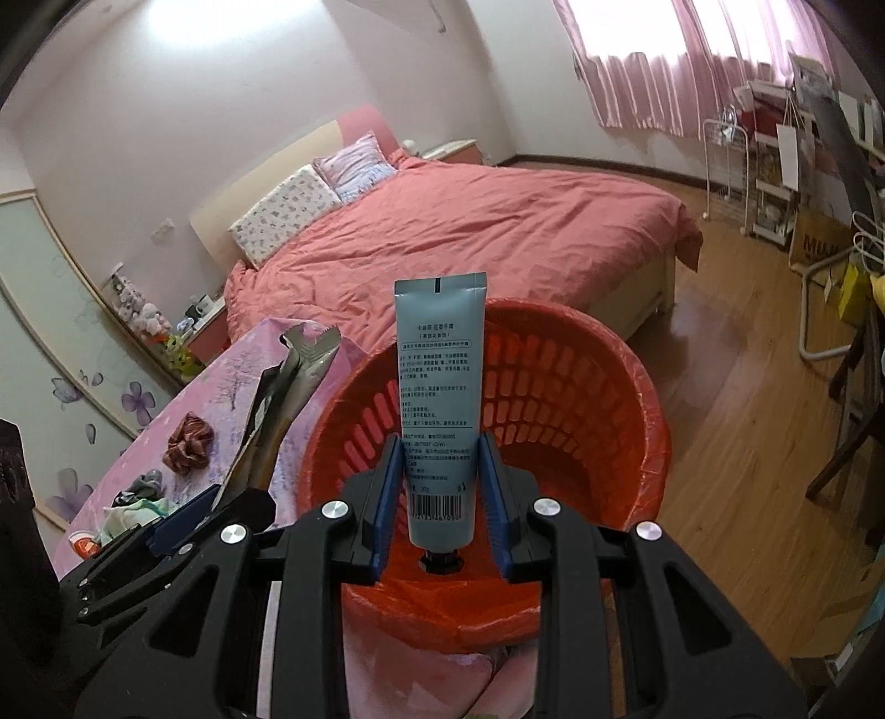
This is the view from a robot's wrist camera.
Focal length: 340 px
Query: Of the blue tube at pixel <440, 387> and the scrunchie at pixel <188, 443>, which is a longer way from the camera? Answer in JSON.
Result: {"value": "scrunchie"}
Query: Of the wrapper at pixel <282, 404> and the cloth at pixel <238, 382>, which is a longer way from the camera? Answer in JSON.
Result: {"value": "cloth"}
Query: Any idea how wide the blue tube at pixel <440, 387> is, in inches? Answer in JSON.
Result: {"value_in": 1.1}
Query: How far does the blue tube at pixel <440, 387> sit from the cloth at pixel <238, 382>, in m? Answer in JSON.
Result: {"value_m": 0.357}
